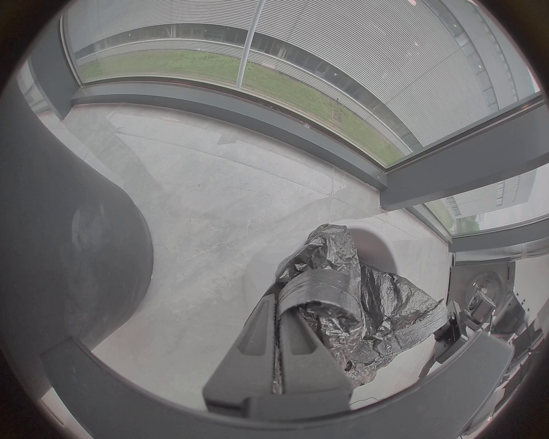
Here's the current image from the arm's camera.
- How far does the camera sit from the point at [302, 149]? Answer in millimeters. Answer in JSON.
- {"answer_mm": 435}
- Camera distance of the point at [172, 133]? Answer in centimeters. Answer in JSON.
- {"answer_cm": 31.4}
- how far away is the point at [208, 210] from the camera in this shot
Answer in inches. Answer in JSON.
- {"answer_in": 12.7}
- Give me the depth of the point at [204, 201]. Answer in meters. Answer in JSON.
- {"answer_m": 0.322}
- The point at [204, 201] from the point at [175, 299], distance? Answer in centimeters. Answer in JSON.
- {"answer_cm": 23.2}
